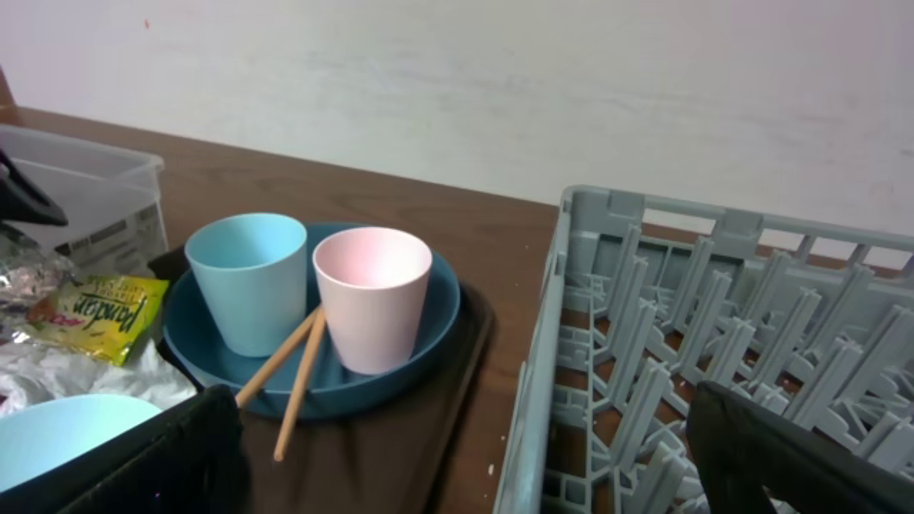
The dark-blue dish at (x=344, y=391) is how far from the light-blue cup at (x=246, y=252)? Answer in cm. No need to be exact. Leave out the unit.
14
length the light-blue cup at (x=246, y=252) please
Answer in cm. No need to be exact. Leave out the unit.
10
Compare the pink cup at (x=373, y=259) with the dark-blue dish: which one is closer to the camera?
dark-blue dish
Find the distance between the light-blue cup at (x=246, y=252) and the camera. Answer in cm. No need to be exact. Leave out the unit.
33
